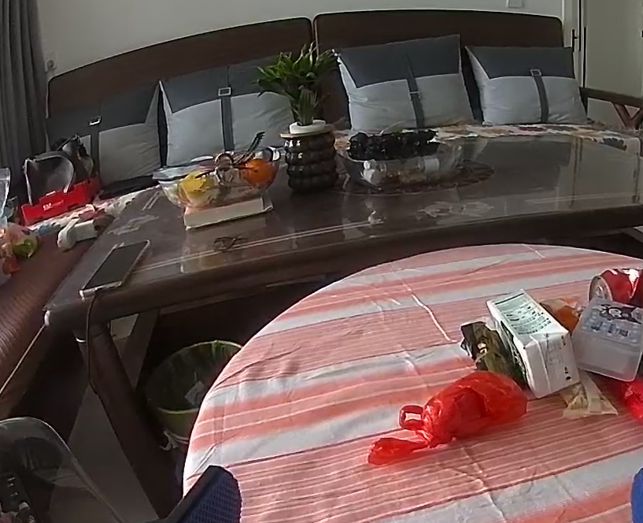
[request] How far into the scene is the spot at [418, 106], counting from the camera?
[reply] 2.015 metres
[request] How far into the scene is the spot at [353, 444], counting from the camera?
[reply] 0.348 metres
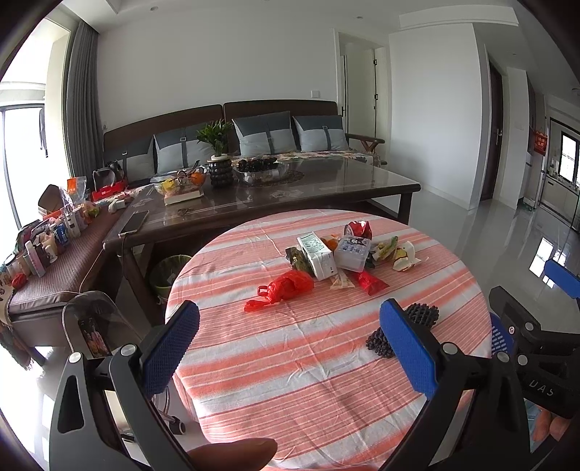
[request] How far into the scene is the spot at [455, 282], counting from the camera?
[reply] 0.375 metres
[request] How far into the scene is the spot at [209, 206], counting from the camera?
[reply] 0.708 metres
